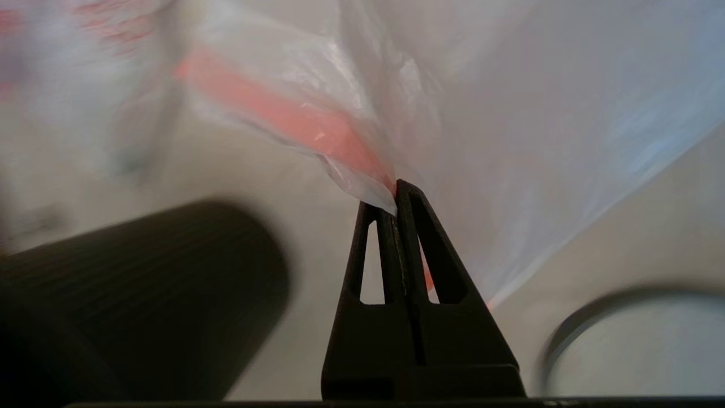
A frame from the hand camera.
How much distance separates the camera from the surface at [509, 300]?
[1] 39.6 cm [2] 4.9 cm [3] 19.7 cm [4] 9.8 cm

1

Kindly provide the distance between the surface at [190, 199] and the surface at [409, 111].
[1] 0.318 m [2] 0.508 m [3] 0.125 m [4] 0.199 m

1

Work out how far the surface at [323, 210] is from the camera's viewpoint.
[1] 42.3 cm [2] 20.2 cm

1

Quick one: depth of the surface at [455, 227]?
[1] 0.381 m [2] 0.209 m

1

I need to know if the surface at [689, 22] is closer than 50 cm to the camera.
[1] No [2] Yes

2

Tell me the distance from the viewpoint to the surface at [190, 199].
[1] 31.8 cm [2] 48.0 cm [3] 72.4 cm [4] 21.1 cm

2

